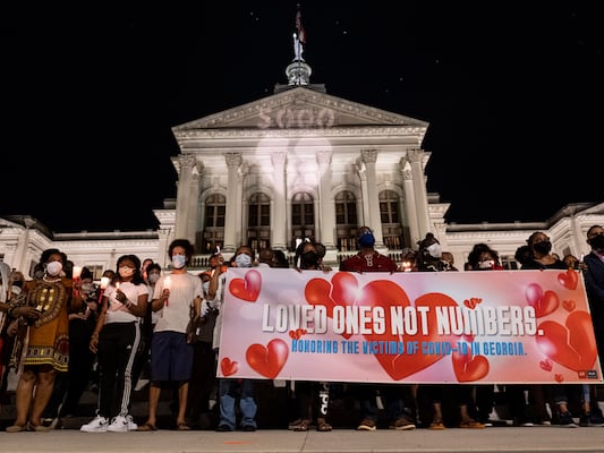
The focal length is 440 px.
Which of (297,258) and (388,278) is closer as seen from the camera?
(388,278)

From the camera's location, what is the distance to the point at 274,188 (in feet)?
90.3

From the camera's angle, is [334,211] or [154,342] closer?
[154,342]

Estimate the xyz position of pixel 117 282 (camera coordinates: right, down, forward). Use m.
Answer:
(-2.40, 0.73, 5.78)

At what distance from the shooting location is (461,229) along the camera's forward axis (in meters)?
35.8

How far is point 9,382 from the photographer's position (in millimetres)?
6657

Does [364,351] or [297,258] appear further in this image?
[297,258]

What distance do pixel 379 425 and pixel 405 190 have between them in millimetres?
25020

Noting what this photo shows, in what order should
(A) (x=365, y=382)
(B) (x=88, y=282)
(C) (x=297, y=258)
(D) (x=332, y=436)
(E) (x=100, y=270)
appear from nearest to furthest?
(D) (x=332, y=436) → (A) (x=365, y=382) → (C) (x=297, y=258) → (B) (x=88, y=282) → (E) (x=100, y=270)

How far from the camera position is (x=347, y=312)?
492 cm

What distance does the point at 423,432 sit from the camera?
4.09 meters

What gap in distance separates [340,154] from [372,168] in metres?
2.46

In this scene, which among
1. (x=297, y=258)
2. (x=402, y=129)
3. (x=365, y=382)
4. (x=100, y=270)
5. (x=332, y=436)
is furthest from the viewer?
(x=100, y=270)

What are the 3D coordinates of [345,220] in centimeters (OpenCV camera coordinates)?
(286, -42, 2920)

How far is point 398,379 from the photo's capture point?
459 cm

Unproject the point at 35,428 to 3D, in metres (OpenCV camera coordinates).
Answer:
(-2.76, 2.10, 4.64)

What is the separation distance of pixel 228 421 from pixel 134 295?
5.90ft

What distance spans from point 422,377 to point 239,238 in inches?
916

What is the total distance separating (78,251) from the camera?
119 feet

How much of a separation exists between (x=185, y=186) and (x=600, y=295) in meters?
24.9

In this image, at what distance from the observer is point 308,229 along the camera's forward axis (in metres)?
29.0

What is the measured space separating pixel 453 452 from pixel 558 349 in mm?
2525

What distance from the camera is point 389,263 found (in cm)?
520
